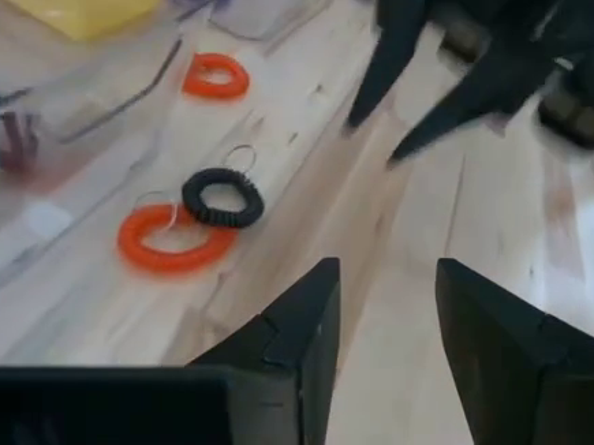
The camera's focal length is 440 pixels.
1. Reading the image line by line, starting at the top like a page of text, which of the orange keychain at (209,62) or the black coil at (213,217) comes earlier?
the orange keychain
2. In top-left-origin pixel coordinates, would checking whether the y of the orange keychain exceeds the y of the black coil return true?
no
